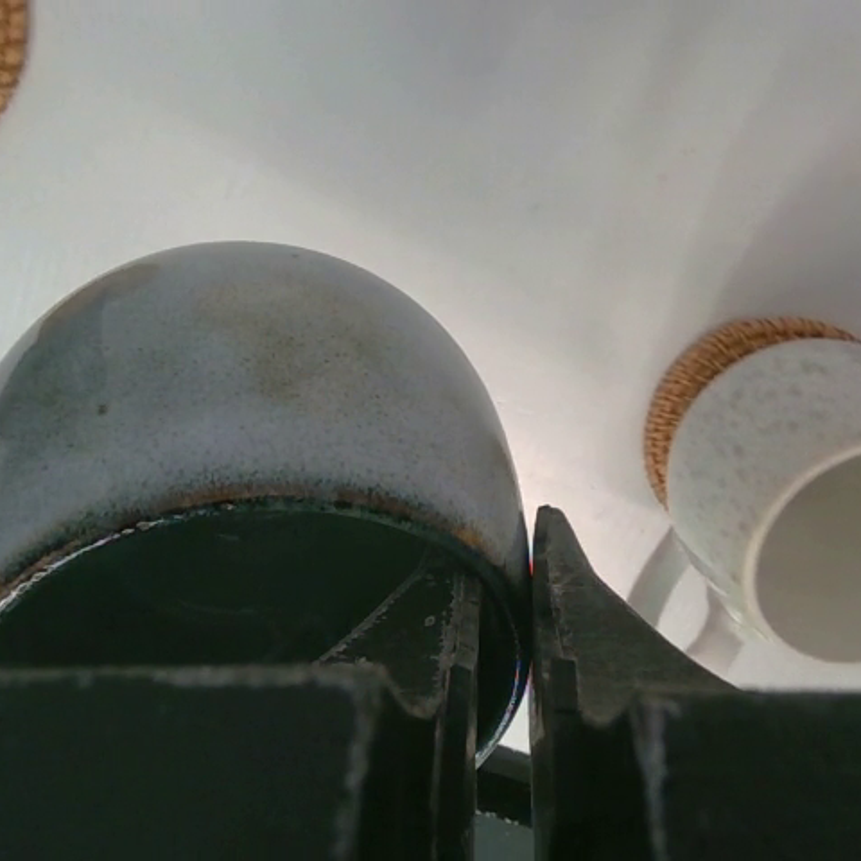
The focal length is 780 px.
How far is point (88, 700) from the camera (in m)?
0.03
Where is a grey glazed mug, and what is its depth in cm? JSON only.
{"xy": [239, 377], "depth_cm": 10.0}
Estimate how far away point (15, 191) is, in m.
0.26
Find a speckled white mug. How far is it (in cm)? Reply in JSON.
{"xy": [836, 494], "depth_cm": 30.2}
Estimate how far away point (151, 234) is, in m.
0.27
